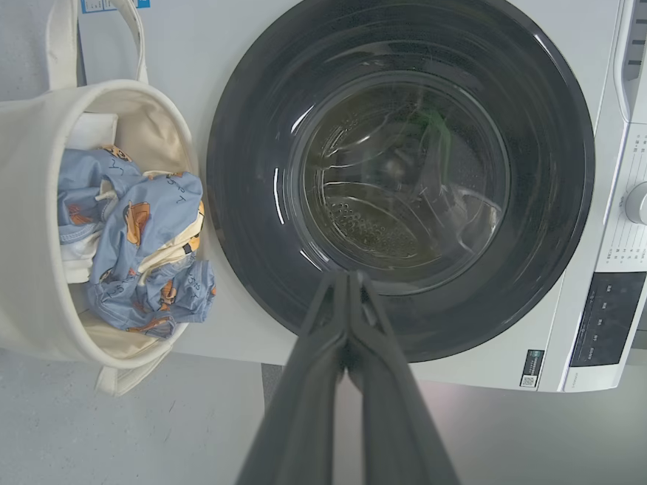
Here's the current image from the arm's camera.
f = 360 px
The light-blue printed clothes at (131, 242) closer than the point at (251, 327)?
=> Yes
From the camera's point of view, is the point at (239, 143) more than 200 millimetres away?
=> Yes
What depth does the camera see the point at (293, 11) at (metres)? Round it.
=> 0.42 metres
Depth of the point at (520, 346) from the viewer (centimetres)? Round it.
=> 54 centimetres
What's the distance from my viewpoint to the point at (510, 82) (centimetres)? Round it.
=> 41 centimetres
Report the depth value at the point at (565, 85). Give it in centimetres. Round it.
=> 38 centimetres
